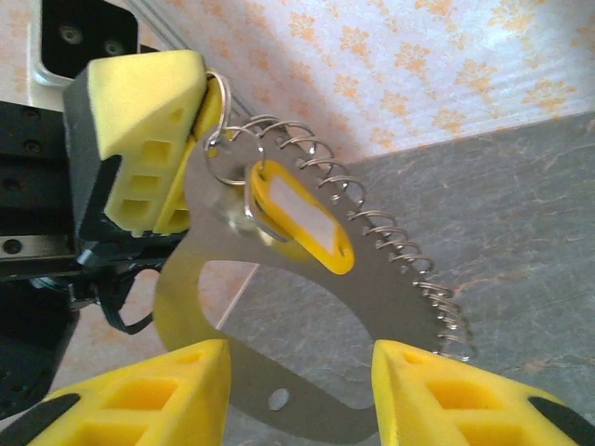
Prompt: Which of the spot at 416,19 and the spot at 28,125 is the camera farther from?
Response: the spot at 416,19

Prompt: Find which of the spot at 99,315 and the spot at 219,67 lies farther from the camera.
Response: the spot at 219,67

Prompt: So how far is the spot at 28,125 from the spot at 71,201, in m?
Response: approx. 0.033 metres

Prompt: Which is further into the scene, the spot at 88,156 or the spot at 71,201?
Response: the spot at 71,201

